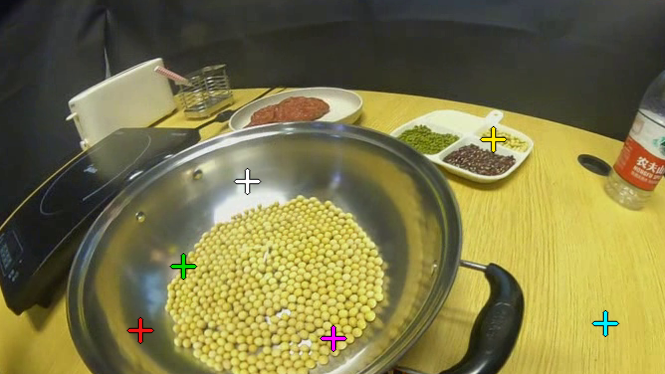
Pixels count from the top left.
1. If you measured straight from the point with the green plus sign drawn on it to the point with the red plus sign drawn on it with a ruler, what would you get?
Approx. 7.3 cm
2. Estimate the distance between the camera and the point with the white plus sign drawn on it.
Approx. 29.3 cm
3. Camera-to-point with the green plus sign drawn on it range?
Approx. 23.8 cm
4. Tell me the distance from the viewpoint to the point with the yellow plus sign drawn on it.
Approx. 38.7 cm
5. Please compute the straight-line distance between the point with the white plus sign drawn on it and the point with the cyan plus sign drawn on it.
Approx. 33.5 cm
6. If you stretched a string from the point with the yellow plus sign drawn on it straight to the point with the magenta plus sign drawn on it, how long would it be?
Approx. 35.2 cm
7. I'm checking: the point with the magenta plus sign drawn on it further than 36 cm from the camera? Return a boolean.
False
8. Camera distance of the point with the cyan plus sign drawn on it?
Approx. 15.1 cm
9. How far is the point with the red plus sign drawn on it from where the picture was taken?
Approx. 17.7 cm
